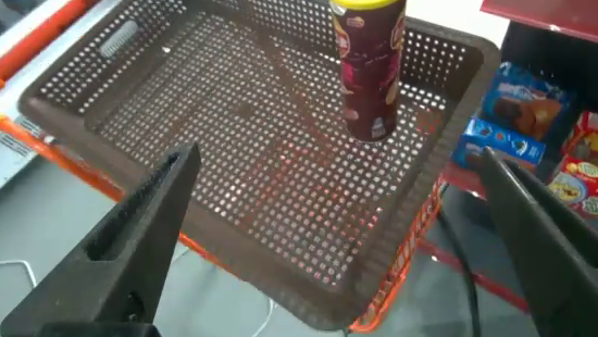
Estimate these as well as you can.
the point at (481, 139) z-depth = 63.1 centimetres.
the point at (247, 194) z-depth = 46.2 centimetres.
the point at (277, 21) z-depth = 54.0 centimetres.
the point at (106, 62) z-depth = 56.1 centimetres.
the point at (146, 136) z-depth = 52.9 centimetres.
